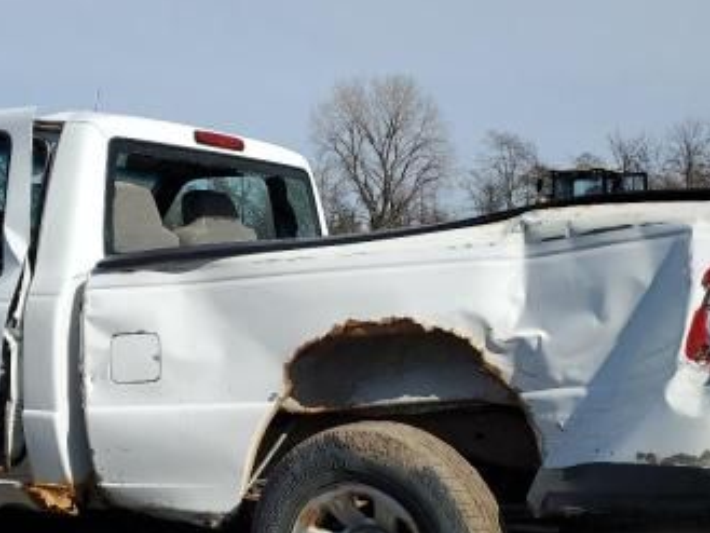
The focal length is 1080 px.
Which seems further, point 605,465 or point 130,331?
point 130,331

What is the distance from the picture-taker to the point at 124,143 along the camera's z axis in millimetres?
4475

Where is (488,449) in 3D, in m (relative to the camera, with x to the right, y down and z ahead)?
(0.48, 0.65, 3.86)

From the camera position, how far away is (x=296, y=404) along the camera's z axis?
3745mm

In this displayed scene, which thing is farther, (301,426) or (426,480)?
(301,426)

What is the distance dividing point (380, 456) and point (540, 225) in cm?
88

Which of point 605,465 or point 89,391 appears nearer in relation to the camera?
point 605,465

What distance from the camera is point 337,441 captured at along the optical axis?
3.53m

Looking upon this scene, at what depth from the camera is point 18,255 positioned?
167 inches

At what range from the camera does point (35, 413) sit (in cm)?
407

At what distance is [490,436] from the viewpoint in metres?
3.83

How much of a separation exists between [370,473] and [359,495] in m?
0.12

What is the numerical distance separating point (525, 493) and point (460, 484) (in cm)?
64

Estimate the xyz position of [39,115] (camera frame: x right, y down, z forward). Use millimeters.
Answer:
(-1312, -629, 4444)

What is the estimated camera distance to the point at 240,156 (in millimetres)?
5298

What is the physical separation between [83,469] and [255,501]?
0.68 meters

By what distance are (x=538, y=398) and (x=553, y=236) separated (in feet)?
1.62

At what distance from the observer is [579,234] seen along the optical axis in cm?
328

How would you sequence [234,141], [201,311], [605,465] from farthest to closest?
[234,141] > [201,311] > [605,465]

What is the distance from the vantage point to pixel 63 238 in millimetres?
4174

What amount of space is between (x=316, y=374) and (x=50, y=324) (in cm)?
106

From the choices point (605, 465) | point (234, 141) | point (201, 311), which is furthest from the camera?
point (234, 141)

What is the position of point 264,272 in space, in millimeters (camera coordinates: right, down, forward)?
(-313, 23, 3698)
